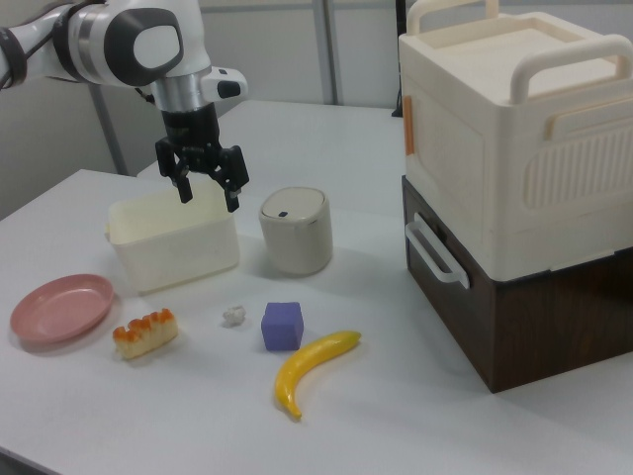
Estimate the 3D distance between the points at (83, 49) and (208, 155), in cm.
22.7
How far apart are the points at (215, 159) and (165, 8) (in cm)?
21.8
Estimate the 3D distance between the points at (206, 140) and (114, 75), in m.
0.174
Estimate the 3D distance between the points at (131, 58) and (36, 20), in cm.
14.7
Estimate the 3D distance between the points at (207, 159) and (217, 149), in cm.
2.1
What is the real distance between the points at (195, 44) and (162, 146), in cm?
18.2
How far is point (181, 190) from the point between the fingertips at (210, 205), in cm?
5.1
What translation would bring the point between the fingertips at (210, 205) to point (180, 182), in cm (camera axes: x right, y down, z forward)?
-4.6, -3.5, -0.3
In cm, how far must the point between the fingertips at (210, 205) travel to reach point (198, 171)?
6.5
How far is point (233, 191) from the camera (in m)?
0.893
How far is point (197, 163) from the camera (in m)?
0.879
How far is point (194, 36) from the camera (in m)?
0.782
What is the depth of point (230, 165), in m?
0.859
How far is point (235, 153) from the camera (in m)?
0.863
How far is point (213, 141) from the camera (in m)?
0.862
